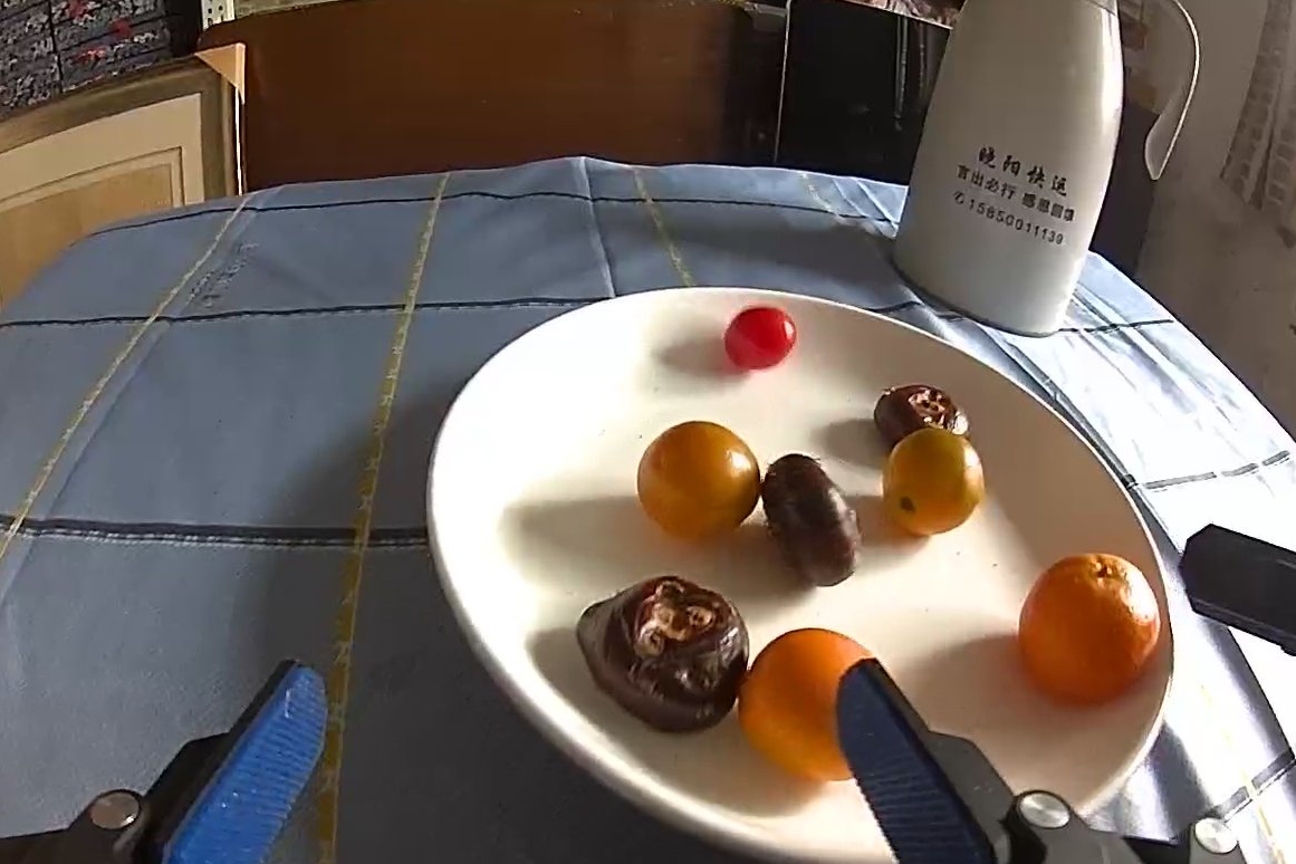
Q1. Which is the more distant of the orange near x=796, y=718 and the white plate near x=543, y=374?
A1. Farther: the white plate

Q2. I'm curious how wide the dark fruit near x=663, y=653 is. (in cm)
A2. Something like 3.9 cm.

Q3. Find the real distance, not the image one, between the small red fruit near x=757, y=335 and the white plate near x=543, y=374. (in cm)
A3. Estimated: 9.5 cm.

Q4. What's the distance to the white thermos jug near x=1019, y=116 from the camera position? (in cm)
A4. It's 30.8 cm away.

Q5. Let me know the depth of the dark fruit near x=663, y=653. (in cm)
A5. Somewhere near 16.0 cm.

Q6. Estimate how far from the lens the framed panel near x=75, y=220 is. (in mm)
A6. Looks like 854 mm.

